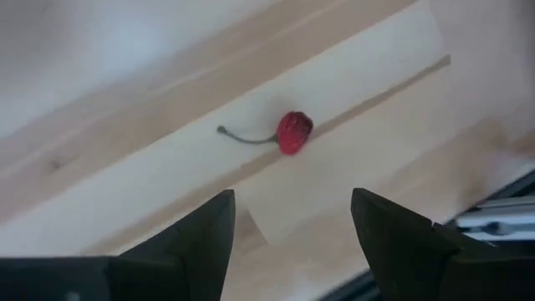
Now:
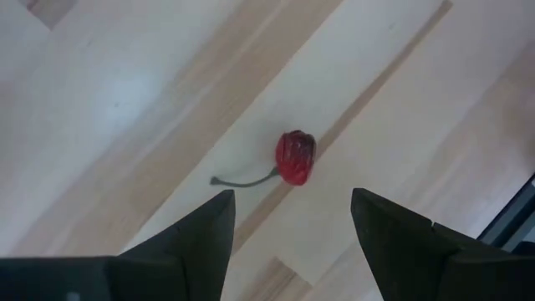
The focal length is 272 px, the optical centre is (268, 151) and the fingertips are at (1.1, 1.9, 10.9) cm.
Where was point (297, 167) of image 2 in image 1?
[293, 141]
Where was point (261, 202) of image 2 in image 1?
[253, 160]
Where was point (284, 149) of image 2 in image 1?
[287, 124]
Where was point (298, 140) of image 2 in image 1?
[301, 119]
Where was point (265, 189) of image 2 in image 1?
[260, 149]
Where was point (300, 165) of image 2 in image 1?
[296, 140]
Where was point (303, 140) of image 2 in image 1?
[305, 121]
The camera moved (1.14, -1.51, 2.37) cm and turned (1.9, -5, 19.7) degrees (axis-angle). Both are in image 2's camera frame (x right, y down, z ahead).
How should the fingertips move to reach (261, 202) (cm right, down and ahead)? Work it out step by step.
Same point in image 1: (253, 160)
Lens distortion: small
Corrected for the turn = (253, 160) rotated by (-1.9, 5, -19.7) degrees = (282, 169)
Shift in y = 169 - 202 = -33 px
Pixels from centre = 169 - 151 = 18 px
Depth = (focal length * move down - pixels from centre * move ahead) / shift = (272 * (-1.51) - 18 * 2.37) / (-33) = (-410.72 - 42.66) / (-33) = -453.38 / (-33) = 13.7 cm
Right of the camera = (x - centre x) * depth / focal length = (261 - 268) * 13.7 / 272 = -0.4 cm
Down from the camera = (y - centre y) * depth / focal length = (202 - 151) * 13.7 / 272 = 2.6 cm
From the fingertips = (right, down, depth) - fingertips = (-0.4, 2.6, 13.7) - (1.1, 1.9, 10.9) = (-1.5, 0.7, 2.8) cm
Would closing now pinch that exact spot? no
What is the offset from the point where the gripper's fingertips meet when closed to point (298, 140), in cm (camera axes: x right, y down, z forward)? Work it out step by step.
Same point in image 1: (301, 119)
Lens distortion: small
Corrected for the turn = (301, 119) rotated by (-1.9, 5, -19.7) degrees = (313, 114)
Shift in y = 114 - 140 = -26 px
Pixels from centre = 114 - 151 = -37 px
Depth = (focal length * move down - pixels from centre * move ahead) / shift = (272 * (-1.51) - (-37) * 2.37) / (-26) = (-410.72 - (-87.69)) / (-26) = -323.03 / (-26) = 12.4 cm
Right of the camera = (x - centre x) * depth / focal length = (298 - 268) * 12.4 / 272 = 1.4 cm
Down from the camera = (y - centre y) * depth / focal length = (140 - 151) * 12.4 / 272 = -0.5 cm
From the fingertips = (right, down, depth) - fingertips = (1.4, -0.5, 12.4) - (1.1, 1.9, 10.9) = (0.3, -2.4, 1.5) cm
Would closing now pinch that exact spot? no
